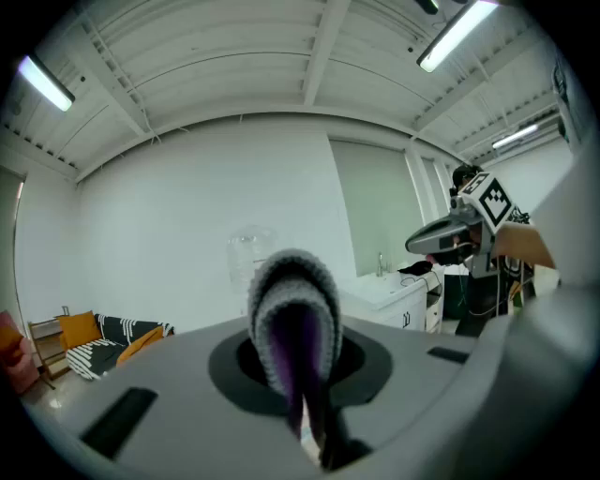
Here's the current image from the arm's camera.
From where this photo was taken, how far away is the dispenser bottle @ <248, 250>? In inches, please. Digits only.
27.6

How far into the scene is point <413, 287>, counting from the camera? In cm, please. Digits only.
85.9

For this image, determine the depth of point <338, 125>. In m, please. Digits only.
1.440

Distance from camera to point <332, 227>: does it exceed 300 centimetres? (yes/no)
no

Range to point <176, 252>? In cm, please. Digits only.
103.6

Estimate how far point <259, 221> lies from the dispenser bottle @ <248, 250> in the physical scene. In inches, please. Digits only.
21.4

